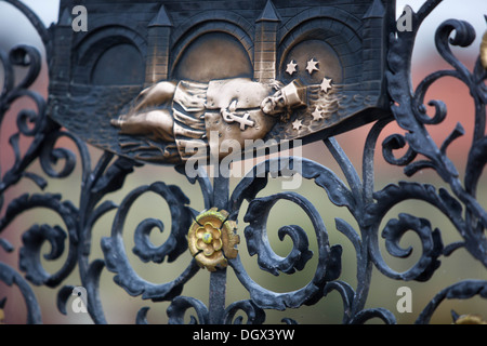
From where this photo was taken, how far away is the spot at (483,89), in metres? Digits only. -> 1.16
How far does the spot at (90,282) lie from the point of view of this shot, in metres? Digits only. -> 1.37
How far into the scene is the gold flower ornament seen at (213,239), counting from the camera, in metres? Digits only. -> 1.28
Is the spot at (332,109) more distant from the camera than 2 meters? Reply YES or NO. -> NO.
How much distance separates the camera from the spot at (255,146), in metres? Digits only. -> 1.26
